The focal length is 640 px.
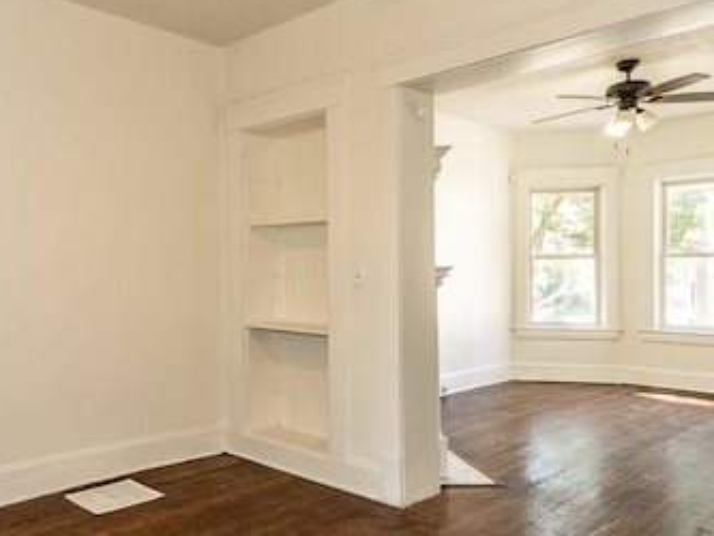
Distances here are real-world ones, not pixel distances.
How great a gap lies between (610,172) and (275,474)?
5.34 metres

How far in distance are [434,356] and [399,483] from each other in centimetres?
71

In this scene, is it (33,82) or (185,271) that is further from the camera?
(185,271)

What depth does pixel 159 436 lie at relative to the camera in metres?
3.91

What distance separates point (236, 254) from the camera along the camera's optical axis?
4.28 metres

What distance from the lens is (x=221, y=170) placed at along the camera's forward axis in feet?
14.2

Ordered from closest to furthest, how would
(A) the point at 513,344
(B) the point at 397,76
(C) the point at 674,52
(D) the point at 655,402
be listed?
1. (B) the point at 397,76
2. (C) the point at 674,52
3. (D) the point at 655,402
4. (A) the point at 513,344

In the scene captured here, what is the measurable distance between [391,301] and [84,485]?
2046mm

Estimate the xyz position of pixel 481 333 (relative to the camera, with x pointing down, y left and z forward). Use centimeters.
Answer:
(71, -128, 714)

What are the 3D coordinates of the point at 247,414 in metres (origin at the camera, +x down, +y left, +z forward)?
(1.00, 0.75, 4.23)

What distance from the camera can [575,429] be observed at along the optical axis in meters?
5.21

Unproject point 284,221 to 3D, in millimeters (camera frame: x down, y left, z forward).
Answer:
(-299, 493, 4120)

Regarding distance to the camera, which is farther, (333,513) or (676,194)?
(676,194)

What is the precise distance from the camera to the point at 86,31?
11.6 ft

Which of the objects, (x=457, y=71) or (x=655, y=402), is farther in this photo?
(x=655, y=402)

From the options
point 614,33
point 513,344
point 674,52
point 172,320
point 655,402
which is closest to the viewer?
point 614,33

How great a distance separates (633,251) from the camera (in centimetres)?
741

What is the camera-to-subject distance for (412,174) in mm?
3513

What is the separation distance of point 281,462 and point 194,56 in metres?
2.73

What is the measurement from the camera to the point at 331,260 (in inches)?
146

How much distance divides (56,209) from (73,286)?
0.45m

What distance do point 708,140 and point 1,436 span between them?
6938mm

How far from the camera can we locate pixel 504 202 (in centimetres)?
754
